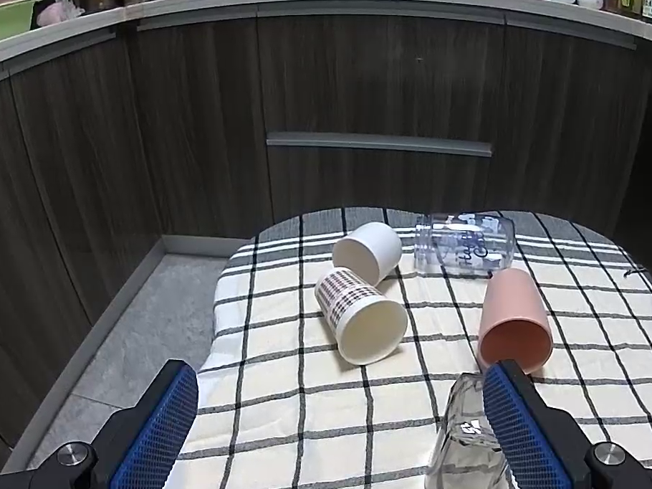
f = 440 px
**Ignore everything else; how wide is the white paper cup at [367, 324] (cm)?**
Best guess: 6.3 cm.

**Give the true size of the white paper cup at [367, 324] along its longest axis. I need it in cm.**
10.0 cm, roughly.

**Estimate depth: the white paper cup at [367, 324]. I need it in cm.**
40.2 cm from the camera.

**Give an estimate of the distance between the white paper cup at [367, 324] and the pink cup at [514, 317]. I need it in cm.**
Roughly 13.6 cm in a straight line.

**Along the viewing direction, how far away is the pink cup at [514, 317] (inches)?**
I'd estimate 14.6 in.

